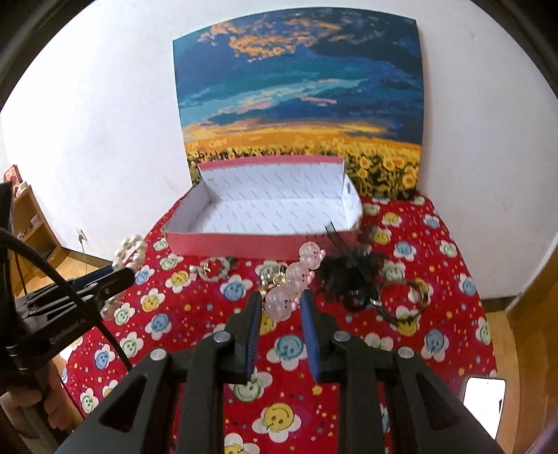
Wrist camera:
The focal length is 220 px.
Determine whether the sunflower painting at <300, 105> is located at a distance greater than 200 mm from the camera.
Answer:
yes
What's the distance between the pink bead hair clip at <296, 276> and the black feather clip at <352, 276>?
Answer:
10.9 cm
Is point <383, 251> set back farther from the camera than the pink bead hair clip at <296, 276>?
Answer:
yes
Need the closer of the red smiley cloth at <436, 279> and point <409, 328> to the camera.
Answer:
point <409, 328>
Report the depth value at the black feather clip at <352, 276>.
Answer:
21.5 cm
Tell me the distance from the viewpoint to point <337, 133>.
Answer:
34.1 cm
